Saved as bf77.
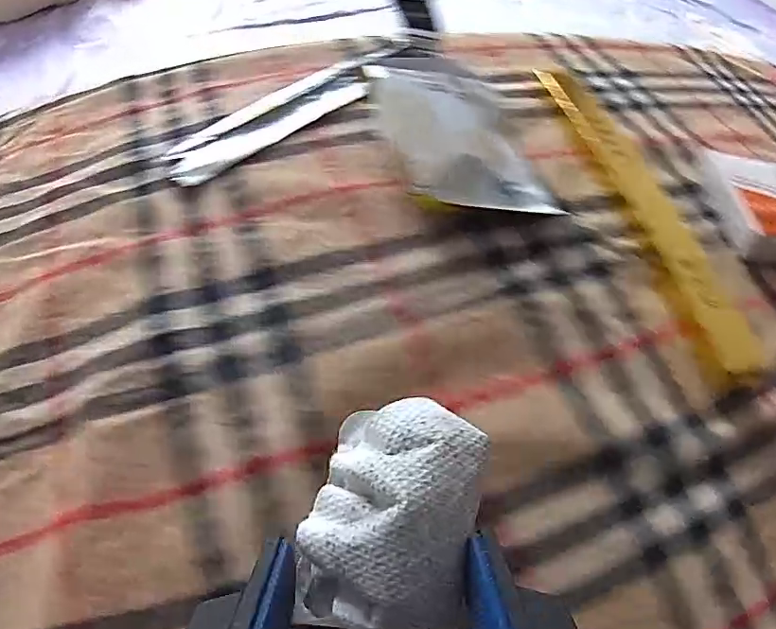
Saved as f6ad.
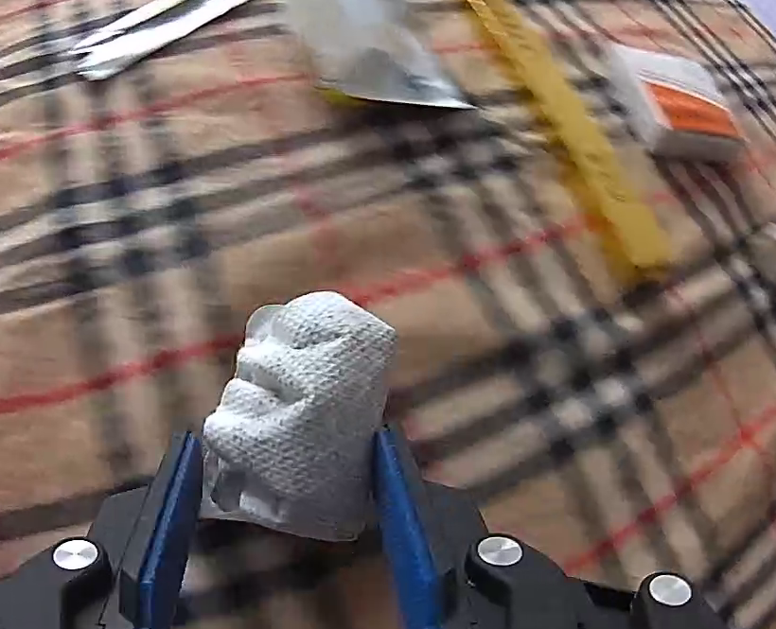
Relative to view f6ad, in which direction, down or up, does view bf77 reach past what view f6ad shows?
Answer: up
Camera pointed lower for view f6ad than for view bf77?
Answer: yes
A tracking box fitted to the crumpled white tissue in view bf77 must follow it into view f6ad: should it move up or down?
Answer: up
